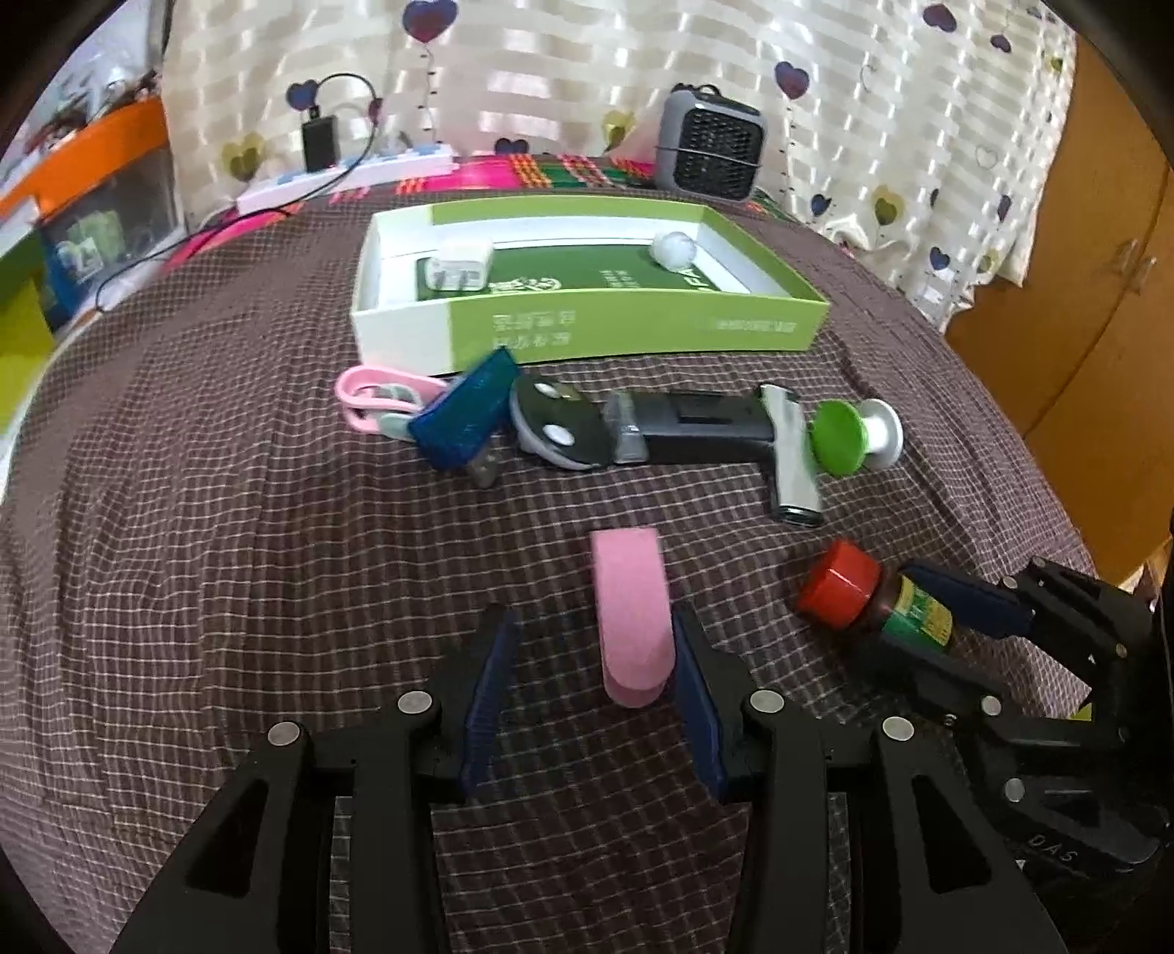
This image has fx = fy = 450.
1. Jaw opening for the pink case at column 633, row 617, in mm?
Approximately 19 mm
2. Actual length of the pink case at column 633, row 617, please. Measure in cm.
Approximately 4.9 cm
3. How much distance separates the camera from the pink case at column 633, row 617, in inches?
Approximately 4.5 in
